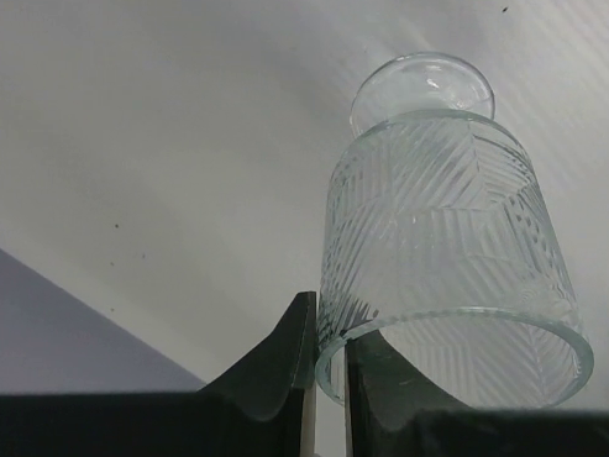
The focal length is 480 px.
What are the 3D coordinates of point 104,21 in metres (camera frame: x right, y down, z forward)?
(-0.104, -0.108, 0.260)

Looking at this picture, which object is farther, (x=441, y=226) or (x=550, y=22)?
(x=550, y=22)

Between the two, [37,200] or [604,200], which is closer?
[604,200]

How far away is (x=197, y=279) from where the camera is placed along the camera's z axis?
0.37 meters

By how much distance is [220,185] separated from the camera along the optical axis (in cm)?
30.7

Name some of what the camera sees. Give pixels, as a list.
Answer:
- wine glass (450,236)

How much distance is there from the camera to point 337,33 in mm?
232

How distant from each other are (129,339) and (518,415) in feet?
1.51

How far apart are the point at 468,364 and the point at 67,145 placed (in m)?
0.29

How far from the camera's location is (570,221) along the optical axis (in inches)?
10.20

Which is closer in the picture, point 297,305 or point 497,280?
point 497,280

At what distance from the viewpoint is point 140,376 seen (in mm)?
466

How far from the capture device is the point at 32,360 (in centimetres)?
42.3

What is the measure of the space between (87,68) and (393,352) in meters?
0.26

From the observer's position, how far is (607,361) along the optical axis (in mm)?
315

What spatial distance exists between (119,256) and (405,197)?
0.31 m

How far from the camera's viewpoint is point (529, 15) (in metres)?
0.21

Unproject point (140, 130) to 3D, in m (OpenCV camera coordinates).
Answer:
(-0.098, -0.059, 0.297)
